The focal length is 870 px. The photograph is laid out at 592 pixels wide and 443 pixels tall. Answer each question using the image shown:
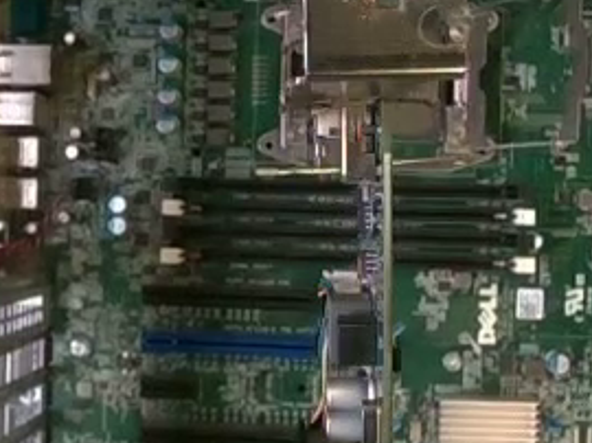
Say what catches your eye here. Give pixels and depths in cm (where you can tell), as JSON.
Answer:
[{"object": "card", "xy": [371, 325], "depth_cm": 13.7}, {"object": "processor socket", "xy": [371, 62]}]

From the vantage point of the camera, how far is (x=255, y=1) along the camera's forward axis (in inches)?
14.93

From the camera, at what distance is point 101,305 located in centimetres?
38.5

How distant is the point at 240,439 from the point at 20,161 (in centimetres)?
15.4

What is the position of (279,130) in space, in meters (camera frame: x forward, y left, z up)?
(0.374, 0.007, 0.039)

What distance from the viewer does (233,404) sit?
0.38 m

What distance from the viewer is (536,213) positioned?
37.3cm

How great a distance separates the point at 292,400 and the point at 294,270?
0.06m

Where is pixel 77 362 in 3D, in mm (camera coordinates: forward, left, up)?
(387, 98, -63)

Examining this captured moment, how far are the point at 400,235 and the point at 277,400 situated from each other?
3.53 inches

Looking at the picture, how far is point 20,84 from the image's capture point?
1.157ft

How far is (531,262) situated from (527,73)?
8.2 cm

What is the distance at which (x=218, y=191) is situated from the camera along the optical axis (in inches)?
14.84

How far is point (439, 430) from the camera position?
1.219 feet

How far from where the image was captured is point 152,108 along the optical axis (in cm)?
38.1
